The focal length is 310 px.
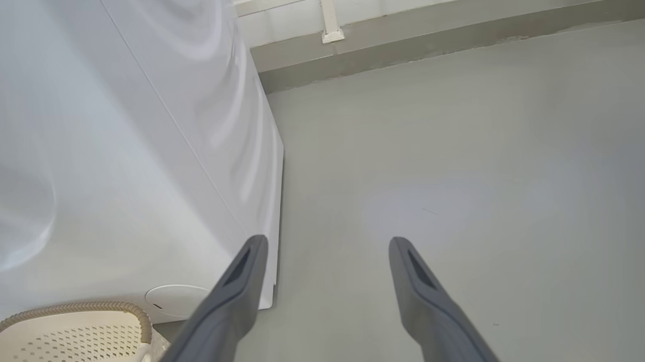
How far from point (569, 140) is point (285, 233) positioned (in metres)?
0.558

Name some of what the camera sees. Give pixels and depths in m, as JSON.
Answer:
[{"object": "darker grey kerb", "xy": [450, 32], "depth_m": 0.857}]

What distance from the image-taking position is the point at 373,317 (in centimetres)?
40.9

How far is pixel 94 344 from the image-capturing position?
41.6 cm

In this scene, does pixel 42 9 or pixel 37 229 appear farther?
pixel 37 229

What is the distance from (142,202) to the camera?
0.891 feet

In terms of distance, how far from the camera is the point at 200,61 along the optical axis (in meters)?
0.345

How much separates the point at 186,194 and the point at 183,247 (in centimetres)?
7.9

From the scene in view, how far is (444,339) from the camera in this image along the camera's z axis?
6.2cm

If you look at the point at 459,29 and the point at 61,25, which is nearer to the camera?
the point at 61,25

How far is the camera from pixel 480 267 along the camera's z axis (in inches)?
16.87

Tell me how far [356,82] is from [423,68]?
198 mm

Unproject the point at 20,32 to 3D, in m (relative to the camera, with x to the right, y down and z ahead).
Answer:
(-0.181, -0.089, 0.173)

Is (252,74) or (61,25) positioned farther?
(252,74)

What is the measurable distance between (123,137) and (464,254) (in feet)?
1.465

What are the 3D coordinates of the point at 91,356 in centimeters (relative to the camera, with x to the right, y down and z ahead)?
(-34.9, 26.5, 43.2)

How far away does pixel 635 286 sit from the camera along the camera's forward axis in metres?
0.361

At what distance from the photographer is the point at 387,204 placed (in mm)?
554
